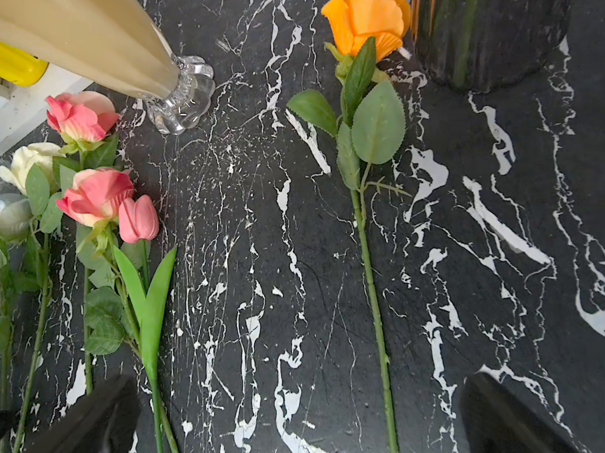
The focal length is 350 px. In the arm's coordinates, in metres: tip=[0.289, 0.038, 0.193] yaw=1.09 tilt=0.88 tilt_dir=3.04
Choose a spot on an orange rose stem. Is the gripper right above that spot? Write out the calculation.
Orange rose stem: pixel (358, 209)
Where the gripper would land: (405, 350)
Error right in the image ≈ -0.026 m
Error up in the image ≈ 0.098 m
Image right, in the arm's axes = (cos(yaw), sin(yaw)) = (cos(1.09), sin(1.09)) = (0.462, 0.887)
Image up, in the arm's axes = (-sin(yaw), cos(yaw)) = (-0.887, 0.462)
Move = error right × image right + error up × image up = -0.026 × (0.462, 0.887) + 0.098 × (-0.887, 0.462) = (-0.099, 0.022) m
Goal = tip + move = (0.289, 0.038) + (-0.099, 0.022) = (0.190, 0.060) m
Distance to move = √((-0.099)² + 0.022²) = 0.101 m
Lined up (within 0.02 m)? 0.101 ≥ 0.02, so no
